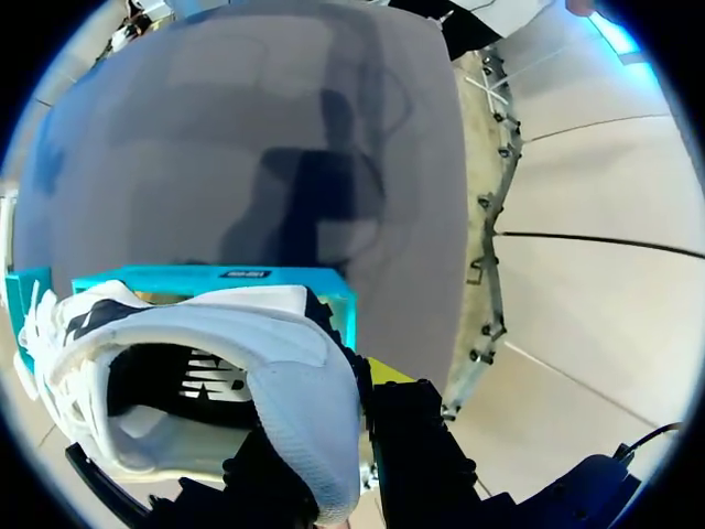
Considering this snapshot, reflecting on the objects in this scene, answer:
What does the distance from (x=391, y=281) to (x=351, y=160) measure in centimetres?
19.5

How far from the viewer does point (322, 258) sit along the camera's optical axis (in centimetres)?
33.2

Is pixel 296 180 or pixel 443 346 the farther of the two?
pixel 443 346

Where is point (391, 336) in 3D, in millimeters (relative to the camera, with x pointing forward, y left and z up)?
(371, -68, -110)

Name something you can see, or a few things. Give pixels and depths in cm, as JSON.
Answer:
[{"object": "shoebox", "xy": [258, 276], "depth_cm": 23.0}]

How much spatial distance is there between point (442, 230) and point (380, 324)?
18.5cm

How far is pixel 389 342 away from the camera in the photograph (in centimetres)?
37.1

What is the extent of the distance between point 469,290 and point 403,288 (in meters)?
1.139

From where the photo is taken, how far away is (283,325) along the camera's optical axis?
0.088 meters

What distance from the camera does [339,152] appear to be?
31.6 centimetres

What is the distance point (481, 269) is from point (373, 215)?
1.242 metres

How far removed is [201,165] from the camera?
0.276 metres

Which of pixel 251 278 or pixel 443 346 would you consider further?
pixel 443 346

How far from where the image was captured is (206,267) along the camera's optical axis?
0.912ft

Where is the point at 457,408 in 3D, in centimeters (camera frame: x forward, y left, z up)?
(139.8, -80.9, -104.4)

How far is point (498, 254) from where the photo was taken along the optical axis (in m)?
1.163

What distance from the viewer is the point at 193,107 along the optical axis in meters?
0.252

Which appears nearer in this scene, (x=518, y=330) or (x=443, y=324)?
(x=443, y=324)
